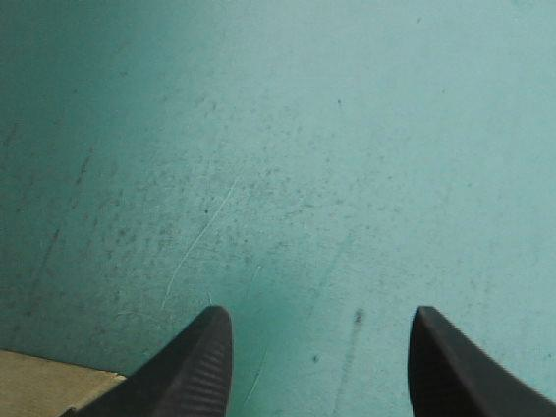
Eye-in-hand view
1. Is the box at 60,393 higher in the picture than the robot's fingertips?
no
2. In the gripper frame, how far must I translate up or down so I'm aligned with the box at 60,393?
down: 0.123 meters
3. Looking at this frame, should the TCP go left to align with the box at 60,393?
yes
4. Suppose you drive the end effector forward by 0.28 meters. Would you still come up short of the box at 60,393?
no
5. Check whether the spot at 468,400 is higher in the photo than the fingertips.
no
